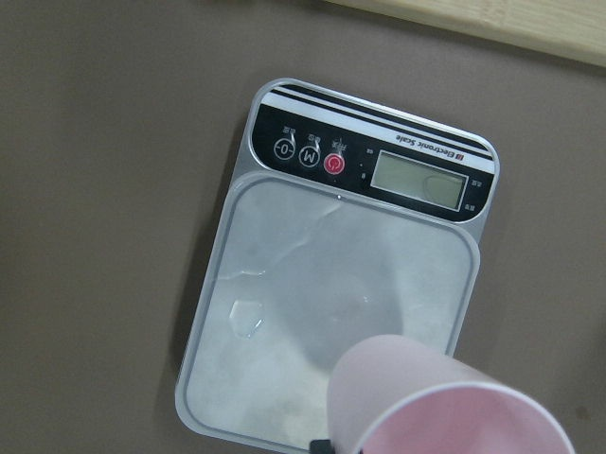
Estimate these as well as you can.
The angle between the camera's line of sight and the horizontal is 84°.
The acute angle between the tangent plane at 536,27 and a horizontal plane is 3°.
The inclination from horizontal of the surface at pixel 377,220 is 2°.
